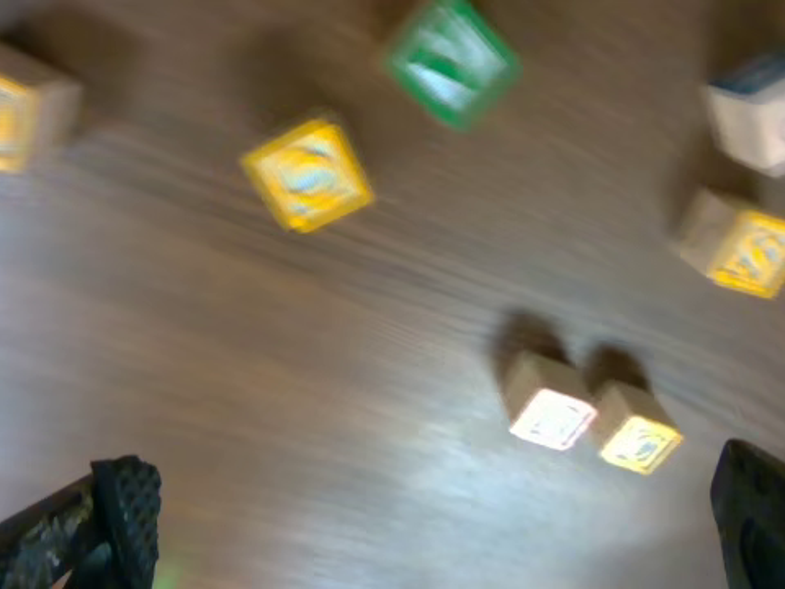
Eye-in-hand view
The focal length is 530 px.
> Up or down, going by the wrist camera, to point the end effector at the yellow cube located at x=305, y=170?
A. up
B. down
A. up
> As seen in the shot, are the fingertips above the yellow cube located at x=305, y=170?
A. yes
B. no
B. no
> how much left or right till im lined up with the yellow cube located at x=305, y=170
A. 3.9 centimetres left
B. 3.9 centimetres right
A. 3.9 centimetres left
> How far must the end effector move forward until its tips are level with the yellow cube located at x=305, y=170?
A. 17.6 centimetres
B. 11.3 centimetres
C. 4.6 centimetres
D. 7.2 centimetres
B. 11.3 centimetres
